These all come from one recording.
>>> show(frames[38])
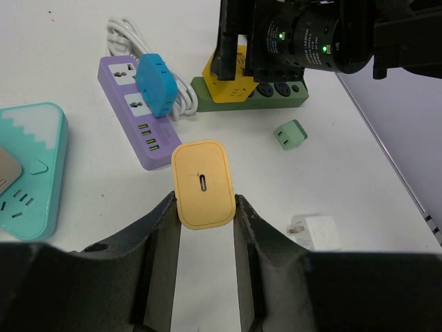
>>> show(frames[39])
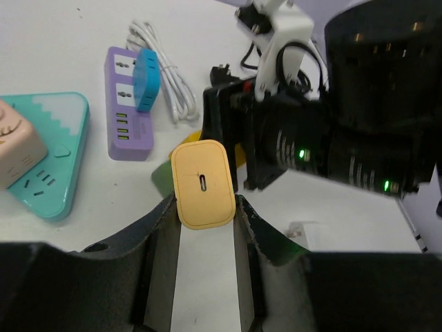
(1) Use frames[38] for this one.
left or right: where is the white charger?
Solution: Right
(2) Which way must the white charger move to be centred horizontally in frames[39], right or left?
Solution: Right
